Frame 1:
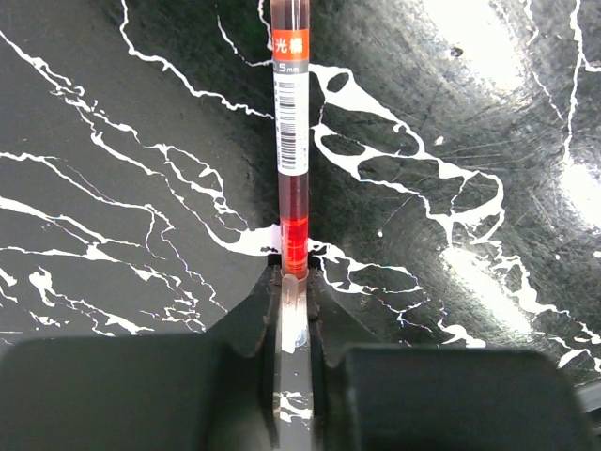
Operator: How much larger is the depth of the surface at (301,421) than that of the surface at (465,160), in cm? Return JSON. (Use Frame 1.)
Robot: {"answer_cm": 9.6}
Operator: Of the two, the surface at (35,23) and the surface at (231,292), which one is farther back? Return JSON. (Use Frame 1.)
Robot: {"answer": "surface at (231,292)"}
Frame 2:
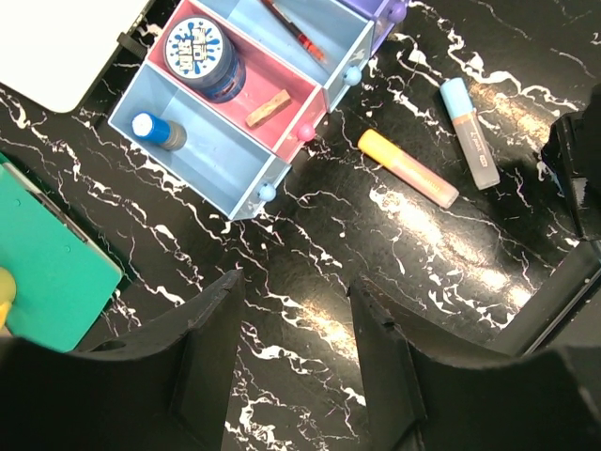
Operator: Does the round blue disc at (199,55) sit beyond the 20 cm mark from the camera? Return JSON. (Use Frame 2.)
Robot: {"answer": true}
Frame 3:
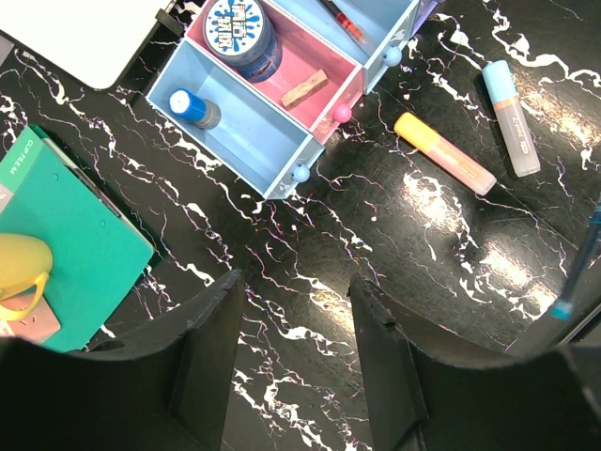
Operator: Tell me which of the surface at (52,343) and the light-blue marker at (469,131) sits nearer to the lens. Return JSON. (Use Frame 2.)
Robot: {"answer": "light-blue marker at (469,131)"}
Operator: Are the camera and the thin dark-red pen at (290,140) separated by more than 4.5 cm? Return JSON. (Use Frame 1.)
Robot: {"answer": true}
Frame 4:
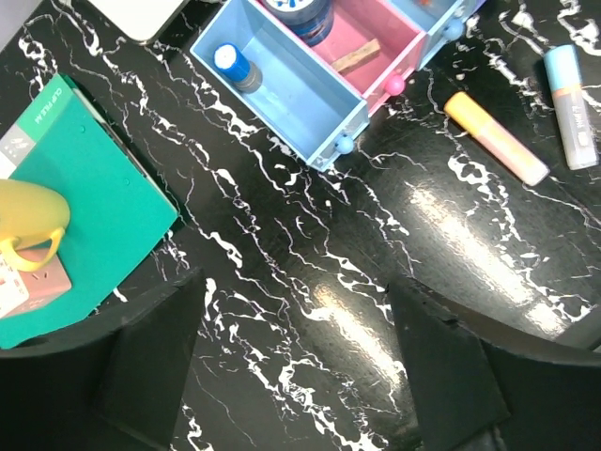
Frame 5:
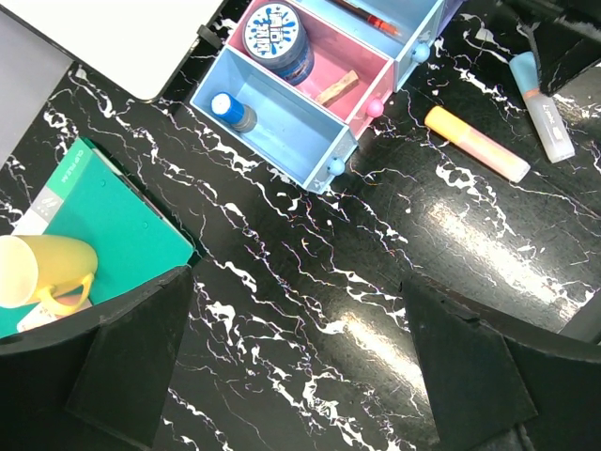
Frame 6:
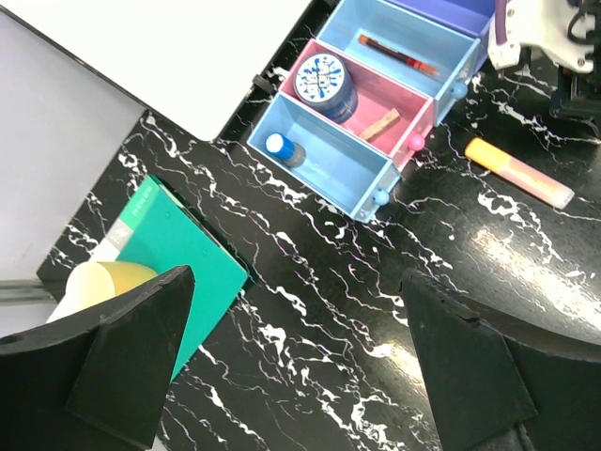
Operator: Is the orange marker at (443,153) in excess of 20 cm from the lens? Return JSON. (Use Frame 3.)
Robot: {"answer": true}
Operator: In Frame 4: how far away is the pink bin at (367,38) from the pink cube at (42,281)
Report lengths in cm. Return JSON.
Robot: {"answer_cm": 45.5}
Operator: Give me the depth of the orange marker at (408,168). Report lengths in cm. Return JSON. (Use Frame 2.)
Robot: {"answer_cm": 38.3}
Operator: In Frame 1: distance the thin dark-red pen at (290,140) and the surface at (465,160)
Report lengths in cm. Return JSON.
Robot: {"answer_cm": 5.9}
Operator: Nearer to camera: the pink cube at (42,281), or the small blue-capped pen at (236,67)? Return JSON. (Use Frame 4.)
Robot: {"answer": "small blue-capped pen"}
